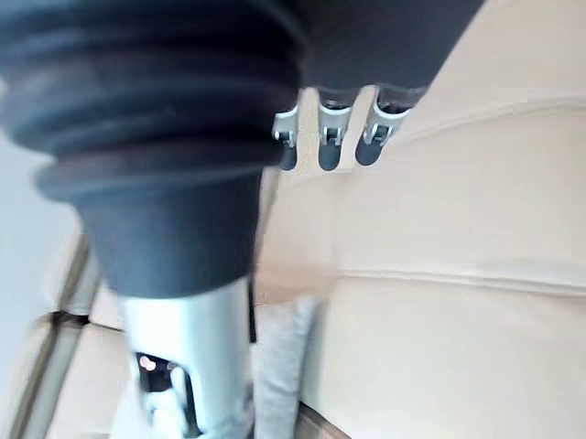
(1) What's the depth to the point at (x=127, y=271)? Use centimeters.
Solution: About 6.7 centimeters.
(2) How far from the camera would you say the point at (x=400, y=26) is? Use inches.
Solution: About 2.4 inches.
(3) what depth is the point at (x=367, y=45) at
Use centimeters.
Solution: About 6.5 centimeters.
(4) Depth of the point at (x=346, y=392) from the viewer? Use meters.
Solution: About 0.356 meters.
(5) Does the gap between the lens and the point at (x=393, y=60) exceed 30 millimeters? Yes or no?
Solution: Yes.
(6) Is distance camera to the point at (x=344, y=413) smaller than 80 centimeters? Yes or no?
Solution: Yes.
